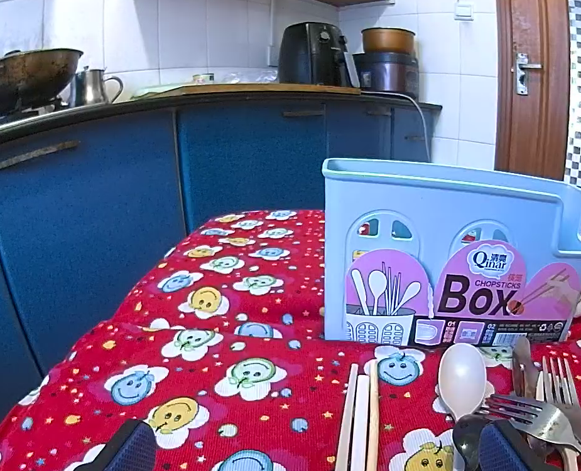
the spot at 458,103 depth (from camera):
59 inches
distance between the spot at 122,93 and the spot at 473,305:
47 inches
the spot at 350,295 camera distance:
9 inches
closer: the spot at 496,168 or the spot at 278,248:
the spot at 278,248
